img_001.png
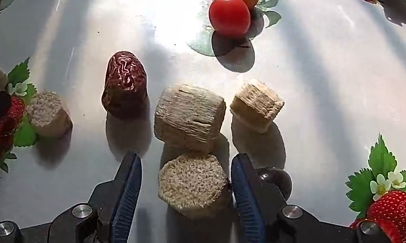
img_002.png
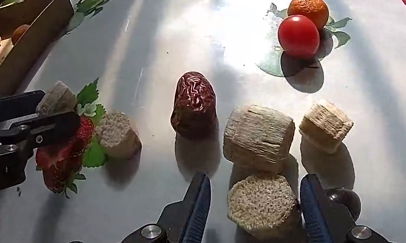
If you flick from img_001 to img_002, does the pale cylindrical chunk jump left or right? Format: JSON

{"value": "right"}

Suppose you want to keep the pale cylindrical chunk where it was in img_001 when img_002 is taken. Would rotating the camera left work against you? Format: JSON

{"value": "yes"}

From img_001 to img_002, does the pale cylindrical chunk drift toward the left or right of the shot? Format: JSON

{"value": "right"}

